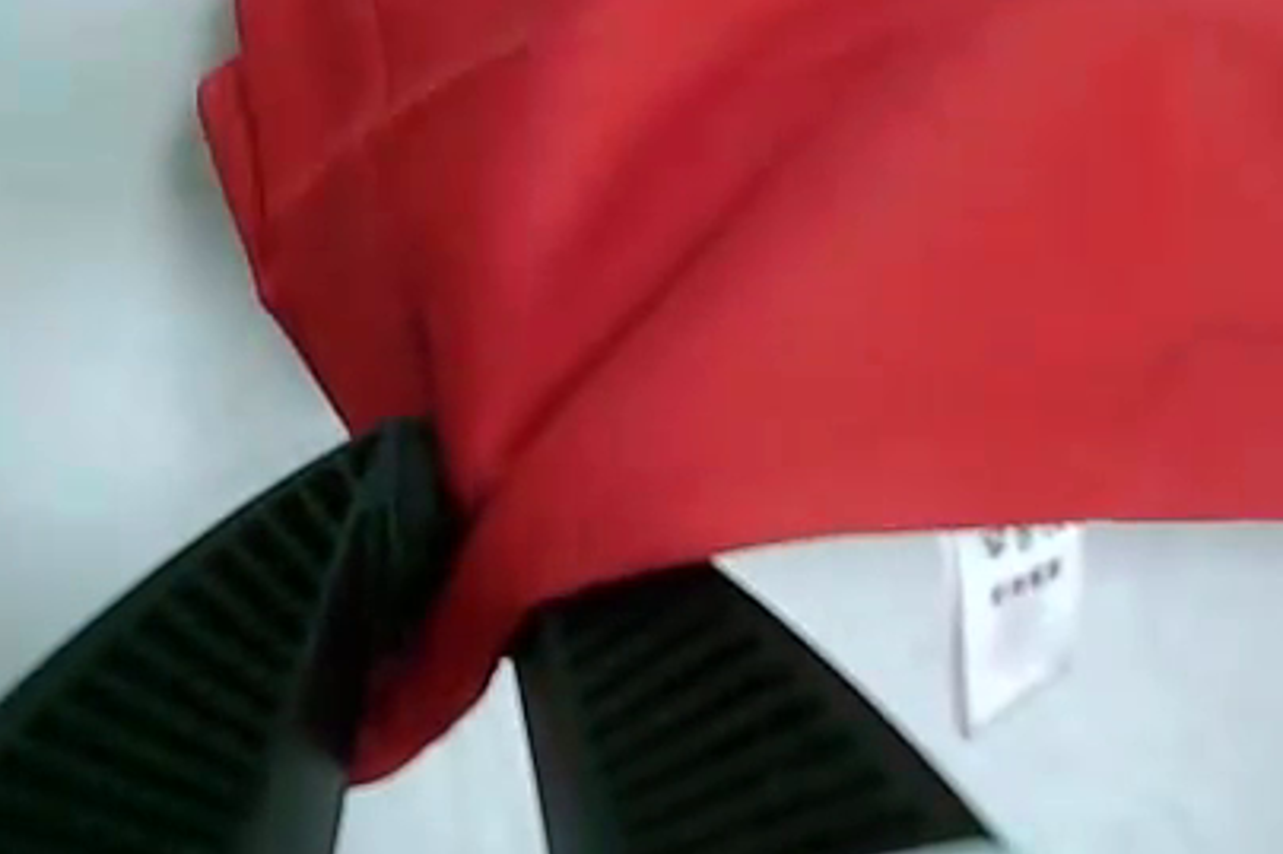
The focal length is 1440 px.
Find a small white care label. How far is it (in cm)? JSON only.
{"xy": [1014, 595], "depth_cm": 19.1}
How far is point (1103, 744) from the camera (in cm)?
19.8
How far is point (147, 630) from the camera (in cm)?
10.2
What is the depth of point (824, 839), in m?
0.09
